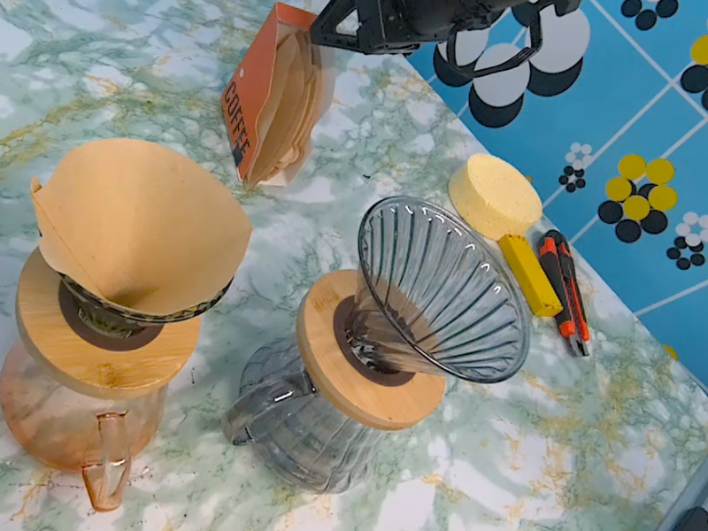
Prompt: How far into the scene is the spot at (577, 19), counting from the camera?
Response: 80 cm

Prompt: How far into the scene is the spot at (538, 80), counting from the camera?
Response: 84 cm

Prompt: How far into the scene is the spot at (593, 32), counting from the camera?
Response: 79 cm

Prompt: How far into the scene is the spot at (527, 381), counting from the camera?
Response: 61 cm

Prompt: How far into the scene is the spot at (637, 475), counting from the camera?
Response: 62 cm

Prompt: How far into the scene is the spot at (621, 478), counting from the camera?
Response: 60 cm

